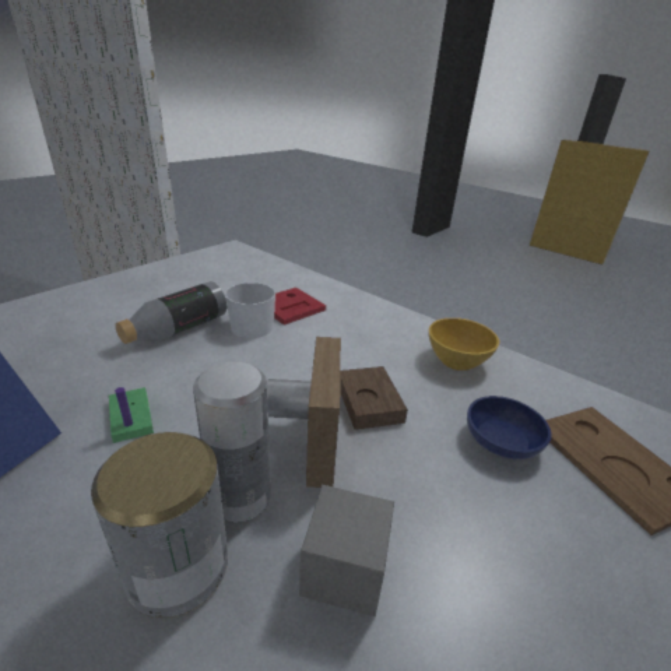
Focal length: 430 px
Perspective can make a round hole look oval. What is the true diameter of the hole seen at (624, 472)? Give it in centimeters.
Approximately 4.5 centimeters
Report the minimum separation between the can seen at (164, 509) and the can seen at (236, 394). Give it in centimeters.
Approximately 1.0 centimeters
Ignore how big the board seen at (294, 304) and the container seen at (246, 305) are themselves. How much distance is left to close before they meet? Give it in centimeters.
Approximately 1.0 centimeters
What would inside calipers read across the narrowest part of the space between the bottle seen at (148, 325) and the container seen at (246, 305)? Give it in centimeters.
Approximately 0.9 centimeters
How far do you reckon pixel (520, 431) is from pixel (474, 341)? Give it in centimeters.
Approximately 16.3 centimeters
